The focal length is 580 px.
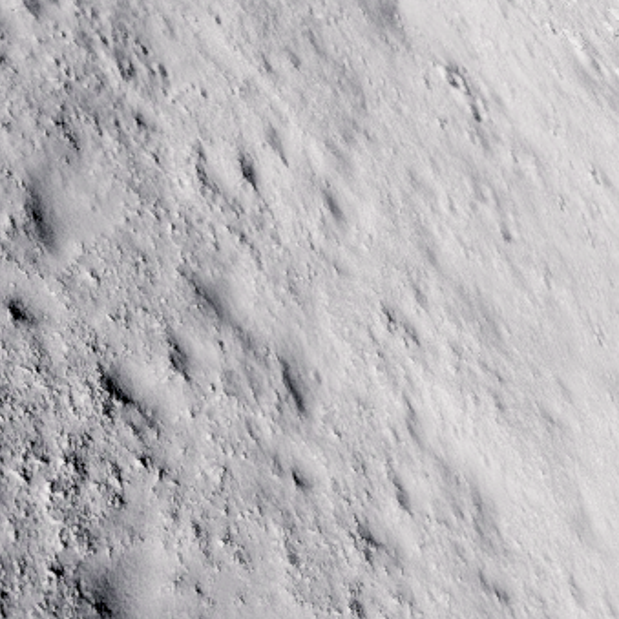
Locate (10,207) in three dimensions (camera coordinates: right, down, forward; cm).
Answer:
(-352, -120, 651)

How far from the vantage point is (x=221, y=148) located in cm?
989

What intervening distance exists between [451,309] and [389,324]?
6.51 feet

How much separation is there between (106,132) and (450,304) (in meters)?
7.40

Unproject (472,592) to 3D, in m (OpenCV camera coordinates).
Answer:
(2.39, 4.27, 9.05)

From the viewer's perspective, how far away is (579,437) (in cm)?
1280

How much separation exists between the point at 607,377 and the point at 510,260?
3500 millimetres

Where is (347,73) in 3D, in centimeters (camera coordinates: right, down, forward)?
(81, -548, 1393)

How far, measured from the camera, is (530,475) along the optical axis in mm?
11296

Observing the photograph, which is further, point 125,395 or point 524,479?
point 524,479

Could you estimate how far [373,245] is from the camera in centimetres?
1154

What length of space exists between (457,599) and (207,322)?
5475mm

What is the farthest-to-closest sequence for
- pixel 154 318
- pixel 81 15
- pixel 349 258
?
pixel 349 258 > pixel 81 15 > pixel 154 318

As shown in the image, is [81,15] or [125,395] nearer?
[125,395]

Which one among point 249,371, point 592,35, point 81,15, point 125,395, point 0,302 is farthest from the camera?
point 592,35

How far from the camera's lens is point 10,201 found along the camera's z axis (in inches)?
258

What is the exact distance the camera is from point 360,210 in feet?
38.7

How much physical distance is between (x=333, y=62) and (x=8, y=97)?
8.39m

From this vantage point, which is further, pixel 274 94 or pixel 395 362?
pixel 274 94

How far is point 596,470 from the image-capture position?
12.6 metres

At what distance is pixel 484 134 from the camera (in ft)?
54.5

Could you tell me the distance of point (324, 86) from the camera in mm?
13048

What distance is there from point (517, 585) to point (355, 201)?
7332 millimetres
